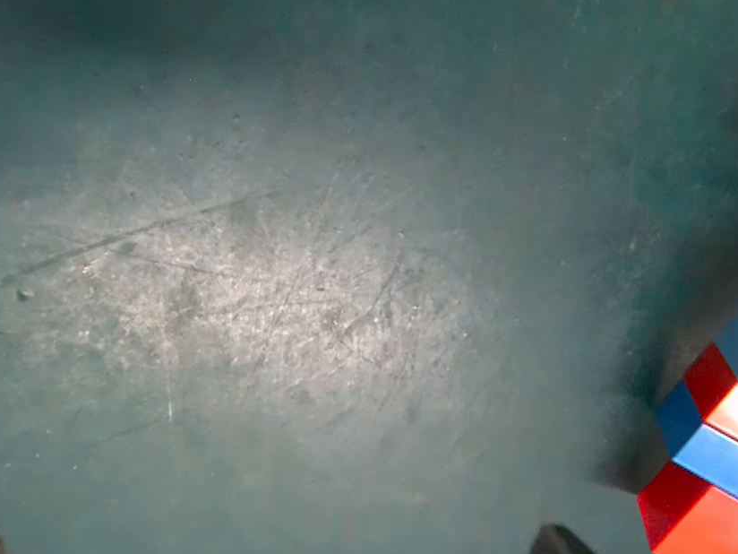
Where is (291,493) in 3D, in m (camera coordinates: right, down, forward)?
(-0.029, 0.072, 0.218)

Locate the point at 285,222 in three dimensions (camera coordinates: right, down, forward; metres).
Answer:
(-0.026, -0.016, 0.179)

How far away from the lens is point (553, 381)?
0.249 metres

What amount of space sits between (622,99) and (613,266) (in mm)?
58

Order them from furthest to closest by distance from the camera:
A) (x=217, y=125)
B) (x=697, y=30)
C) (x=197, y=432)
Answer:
(x=697, y=30) → (x=197, y=432) → (x=217, y=125)

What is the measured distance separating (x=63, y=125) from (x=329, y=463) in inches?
5.51

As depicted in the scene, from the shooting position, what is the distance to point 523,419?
250mm

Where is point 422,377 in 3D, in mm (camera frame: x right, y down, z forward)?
(17, 33, 222)

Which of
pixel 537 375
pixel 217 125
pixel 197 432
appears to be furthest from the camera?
pixel 537 375

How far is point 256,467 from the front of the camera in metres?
0.208

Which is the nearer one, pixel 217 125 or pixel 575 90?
pixel 217 125

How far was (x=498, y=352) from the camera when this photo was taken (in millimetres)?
232

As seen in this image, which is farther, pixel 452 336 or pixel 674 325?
pixel 674 325

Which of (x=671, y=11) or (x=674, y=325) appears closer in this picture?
(x=671, y=11)

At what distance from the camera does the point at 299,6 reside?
0.158 m

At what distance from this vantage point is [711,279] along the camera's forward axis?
10.29 inches

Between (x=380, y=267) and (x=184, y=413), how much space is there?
7.7 centimetres

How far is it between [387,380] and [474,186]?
6.9 cm

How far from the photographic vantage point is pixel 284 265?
0.184 m

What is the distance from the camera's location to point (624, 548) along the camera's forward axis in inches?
12.05

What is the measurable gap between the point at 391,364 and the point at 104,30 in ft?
0.444

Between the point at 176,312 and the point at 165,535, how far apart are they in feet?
0.259

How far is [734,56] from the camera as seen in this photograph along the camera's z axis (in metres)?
0.225
